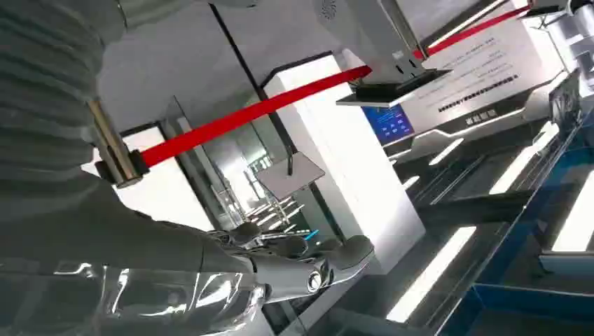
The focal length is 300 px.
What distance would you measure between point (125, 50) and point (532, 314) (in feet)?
10.00

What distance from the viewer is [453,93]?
7.10 metres

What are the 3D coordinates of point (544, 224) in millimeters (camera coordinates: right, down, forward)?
(2564, 557, 3109)

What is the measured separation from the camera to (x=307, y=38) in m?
3.17

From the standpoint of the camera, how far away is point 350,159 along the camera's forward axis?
3744 mm

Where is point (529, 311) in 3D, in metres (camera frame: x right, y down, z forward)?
(1.492, 0.906, 1.930)

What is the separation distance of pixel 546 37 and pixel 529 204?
4.63 metres

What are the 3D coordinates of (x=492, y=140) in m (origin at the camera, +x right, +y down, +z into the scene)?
(4.336, -0.677, 6.674)

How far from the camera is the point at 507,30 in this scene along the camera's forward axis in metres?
6.00

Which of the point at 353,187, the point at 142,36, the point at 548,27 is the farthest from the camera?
the point at 548,27

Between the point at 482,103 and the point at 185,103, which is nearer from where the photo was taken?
the point at 185,103

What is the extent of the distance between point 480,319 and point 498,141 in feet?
18.51

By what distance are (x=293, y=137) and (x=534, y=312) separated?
109.60 inches

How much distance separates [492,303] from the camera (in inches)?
83.61

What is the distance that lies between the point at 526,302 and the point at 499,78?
19.734 feet

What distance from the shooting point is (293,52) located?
3325 mm

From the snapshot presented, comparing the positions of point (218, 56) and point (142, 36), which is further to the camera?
point (218, 56)

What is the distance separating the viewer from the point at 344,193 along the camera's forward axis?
357.6 cm

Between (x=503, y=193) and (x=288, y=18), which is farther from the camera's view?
(x=503, y=193)

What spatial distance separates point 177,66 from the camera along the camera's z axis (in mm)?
2313

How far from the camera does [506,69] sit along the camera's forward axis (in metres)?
6.27

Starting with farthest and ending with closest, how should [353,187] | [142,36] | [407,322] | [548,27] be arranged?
1. [548,27]
2. [353,187]
3. [407,322]
4. [142,36]

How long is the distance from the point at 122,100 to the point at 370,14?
1998 mm
